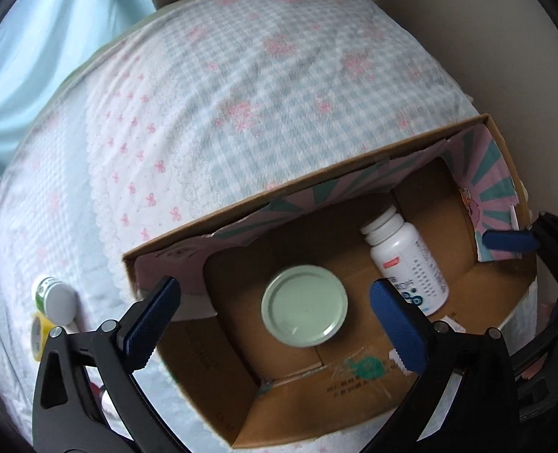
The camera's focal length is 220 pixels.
i need the depth for the surface at (235, 40)
(in cm)
=> About 23.8 centimetres.
the camera and the surface at (425, 184) more than 30 centimetres apart?
=> no
Can you see whether the surface at (142, 305) or the surface at (97, 264) is farther from the camera?
=> That would be the surface at (97, 264).
what depth is the surface at (261, 228) at
(in cm)
=> Looks like 17.9 centimetres.
Report the depth value at the surface at (398, 139). (in cm)
=> I'd estimate 21.4 centimetres.
I'd like the distance from the camera to the surface at (227, 176). (in cm)
=> I'd estimate 22.1 centimetres.
